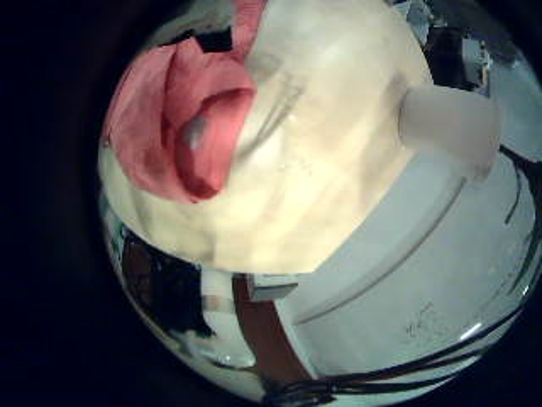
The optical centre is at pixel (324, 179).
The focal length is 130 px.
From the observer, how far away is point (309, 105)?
0.160 metres

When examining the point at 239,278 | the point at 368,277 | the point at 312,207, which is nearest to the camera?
the point at 312,207

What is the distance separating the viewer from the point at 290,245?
0.289m

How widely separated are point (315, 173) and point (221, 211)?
6.98 inches

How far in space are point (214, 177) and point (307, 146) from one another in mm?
142

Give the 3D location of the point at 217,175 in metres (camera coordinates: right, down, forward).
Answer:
(-0.146, -0.005, 0.139)

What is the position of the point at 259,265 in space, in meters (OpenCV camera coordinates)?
(-0.180, 0.236, 0.282)

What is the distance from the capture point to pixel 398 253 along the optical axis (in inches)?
23.88

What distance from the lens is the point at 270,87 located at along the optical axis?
127 millimetres

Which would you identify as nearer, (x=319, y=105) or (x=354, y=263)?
(x=319, y=105)

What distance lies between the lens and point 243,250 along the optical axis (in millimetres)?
231

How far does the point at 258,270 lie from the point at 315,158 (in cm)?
36.0

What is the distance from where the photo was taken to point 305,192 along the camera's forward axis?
9.07 inches

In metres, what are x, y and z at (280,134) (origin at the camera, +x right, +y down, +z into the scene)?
(-0.062, -0.061, 0.163)

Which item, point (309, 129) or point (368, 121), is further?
point (368, 121)

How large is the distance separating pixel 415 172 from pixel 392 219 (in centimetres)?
32.9

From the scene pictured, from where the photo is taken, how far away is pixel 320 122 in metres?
0.180

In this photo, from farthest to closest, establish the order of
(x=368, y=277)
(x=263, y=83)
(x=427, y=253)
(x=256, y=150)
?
(x=368, y=277), (x=427, y=253), (x=256, y=150), (x=263, y=83)

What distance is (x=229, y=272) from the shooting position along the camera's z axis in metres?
0.263

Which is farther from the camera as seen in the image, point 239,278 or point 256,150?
point 239,278

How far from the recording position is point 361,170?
0.268 metres

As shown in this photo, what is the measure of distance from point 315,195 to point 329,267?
0.893 meters

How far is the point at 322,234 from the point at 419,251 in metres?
0.612
